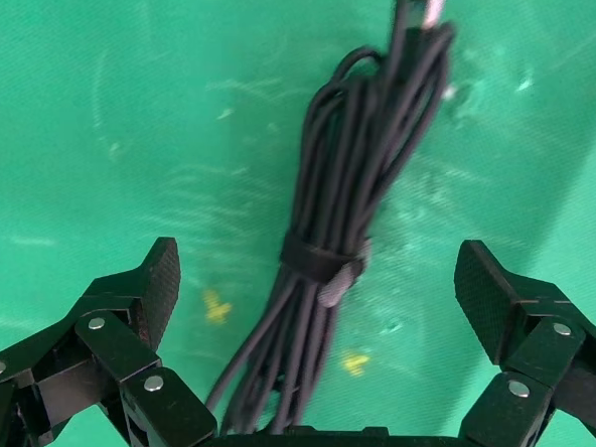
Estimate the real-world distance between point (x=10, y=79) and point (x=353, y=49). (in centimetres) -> 13.6 centimetres.
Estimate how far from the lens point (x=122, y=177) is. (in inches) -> 7.0 inches.
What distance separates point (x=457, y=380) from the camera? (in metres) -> 0.189 metres.
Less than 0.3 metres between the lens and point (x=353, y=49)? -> Yes.
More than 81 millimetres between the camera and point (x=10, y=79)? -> Yes.
